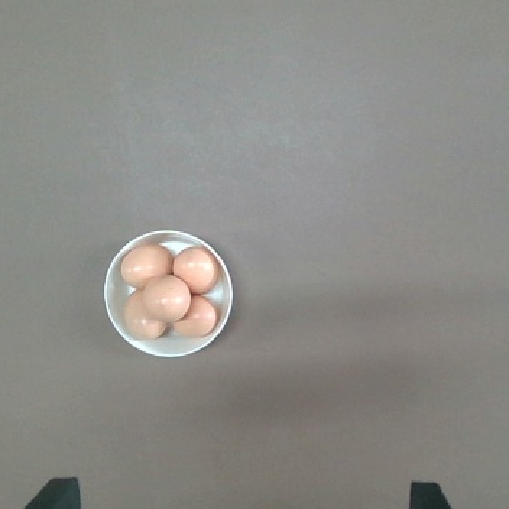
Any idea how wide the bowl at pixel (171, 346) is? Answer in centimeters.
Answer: about 12.1 cm
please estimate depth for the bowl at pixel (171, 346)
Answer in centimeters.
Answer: about 53.6 cm
